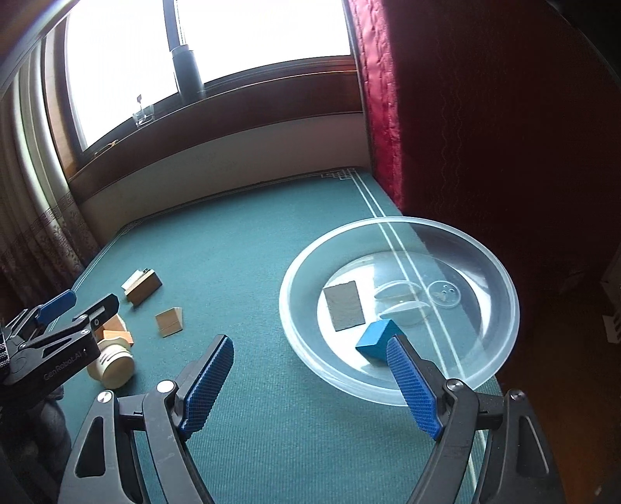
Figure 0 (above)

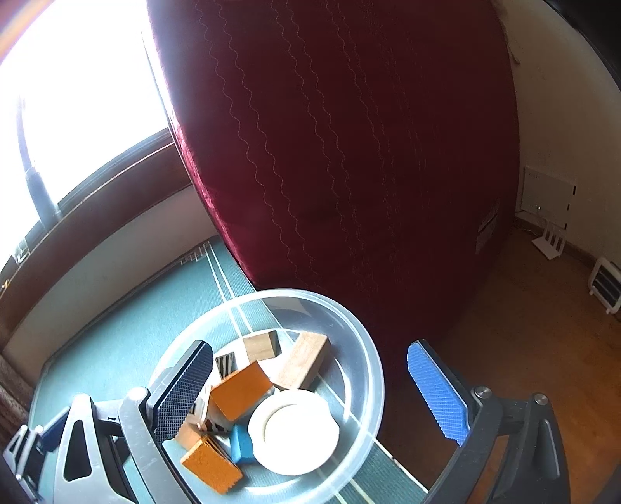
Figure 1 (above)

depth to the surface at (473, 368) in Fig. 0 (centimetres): 14.5
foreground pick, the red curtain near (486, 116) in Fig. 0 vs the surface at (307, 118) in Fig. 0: red curtain near (486, 116) in Fig. 0
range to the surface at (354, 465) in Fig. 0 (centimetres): 12.1
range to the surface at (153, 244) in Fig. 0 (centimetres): 43.9
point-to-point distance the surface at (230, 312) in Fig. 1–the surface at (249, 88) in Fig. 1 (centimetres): 27.9
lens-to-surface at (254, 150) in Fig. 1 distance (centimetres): 27.1
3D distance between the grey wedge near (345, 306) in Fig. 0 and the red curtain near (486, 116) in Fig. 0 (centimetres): 35.8
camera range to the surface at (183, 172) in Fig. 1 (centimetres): 45.0
